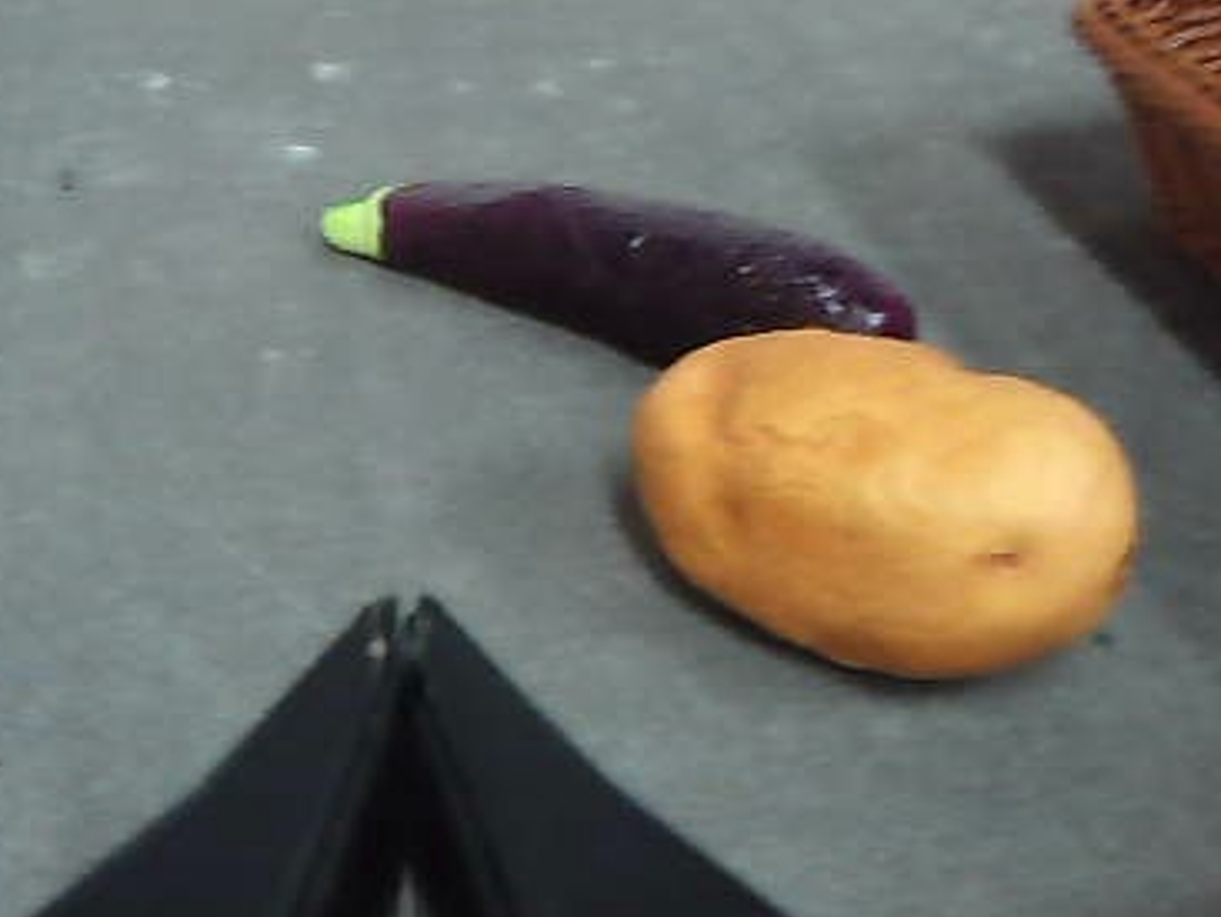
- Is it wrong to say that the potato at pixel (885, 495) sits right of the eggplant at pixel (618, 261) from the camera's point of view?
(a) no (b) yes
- a
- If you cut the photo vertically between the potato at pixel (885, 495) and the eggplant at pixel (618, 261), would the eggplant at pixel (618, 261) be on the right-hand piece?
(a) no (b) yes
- a
